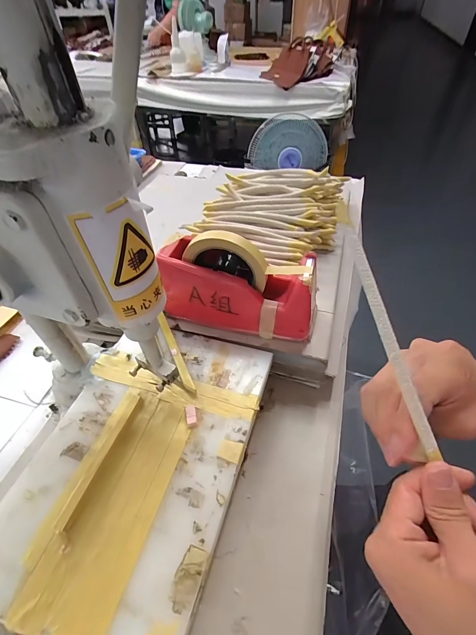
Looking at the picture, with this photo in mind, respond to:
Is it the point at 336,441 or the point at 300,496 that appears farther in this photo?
the point at 336,441

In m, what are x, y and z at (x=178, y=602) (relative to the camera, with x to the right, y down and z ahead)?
(-0.045, 0.218, 0.239)

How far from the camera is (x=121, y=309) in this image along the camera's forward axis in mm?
229

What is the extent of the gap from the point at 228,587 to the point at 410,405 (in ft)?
0.788

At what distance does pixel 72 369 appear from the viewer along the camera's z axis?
1.256 ft

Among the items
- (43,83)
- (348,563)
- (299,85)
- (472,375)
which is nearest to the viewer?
(43,83)

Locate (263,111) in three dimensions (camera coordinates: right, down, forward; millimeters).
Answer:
(131, -1057, 1609)

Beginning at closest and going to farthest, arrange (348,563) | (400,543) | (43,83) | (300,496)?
1. (43,83)
2. (400,543)
3. (300,496)
4. (348,563)

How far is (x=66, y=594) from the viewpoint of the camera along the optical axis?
242 millimetres

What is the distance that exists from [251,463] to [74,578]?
0.189 meters

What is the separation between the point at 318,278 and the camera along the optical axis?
1.580ft

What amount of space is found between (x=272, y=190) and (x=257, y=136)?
1.216 m

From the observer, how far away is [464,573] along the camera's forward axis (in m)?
0.168

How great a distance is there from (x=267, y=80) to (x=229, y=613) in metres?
2.018

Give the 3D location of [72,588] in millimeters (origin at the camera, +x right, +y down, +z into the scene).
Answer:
(-129, 210, 244)

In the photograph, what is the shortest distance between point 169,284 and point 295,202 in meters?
0.255

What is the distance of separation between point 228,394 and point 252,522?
13.2cm

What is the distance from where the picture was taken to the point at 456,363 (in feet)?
0.753

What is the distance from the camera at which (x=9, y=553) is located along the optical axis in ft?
0.862

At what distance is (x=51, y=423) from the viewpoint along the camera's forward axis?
1.332ft

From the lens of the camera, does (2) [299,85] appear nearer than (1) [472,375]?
No

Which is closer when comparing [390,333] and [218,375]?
[390,333]

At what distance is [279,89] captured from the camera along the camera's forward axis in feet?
5.260
